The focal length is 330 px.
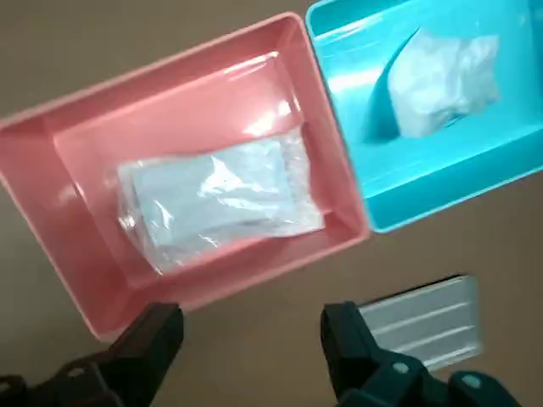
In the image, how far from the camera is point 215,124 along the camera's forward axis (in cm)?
41.5

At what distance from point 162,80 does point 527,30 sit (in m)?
0.468

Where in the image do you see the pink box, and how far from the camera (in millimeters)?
[170,80], 367 millimeters

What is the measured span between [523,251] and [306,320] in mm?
350

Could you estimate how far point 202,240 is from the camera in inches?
16.02

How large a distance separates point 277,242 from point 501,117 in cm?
35.4

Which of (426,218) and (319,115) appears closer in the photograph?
(319,115)

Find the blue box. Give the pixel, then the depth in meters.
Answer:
(343, 103), 0.426 meters

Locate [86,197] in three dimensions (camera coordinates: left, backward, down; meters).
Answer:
(0.242, -0.419, -0.012)

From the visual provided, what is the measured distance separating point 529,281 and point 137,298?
0.587 m

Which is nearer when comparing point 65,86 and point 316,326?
point 65,86

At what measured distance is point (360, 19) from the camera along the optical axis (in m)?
0.402

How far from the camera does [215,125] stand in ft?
1.361

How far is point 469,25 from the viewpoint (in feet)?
1.375

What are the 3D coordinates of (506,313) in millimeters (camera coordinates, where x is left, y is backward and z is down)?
(-374, -523, 171)

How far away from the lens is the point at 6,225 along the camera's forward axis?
41.6cm

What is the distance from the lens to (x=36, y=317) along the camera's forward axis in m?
0.447

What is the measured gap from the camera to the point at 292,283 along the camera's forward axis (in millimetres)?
474
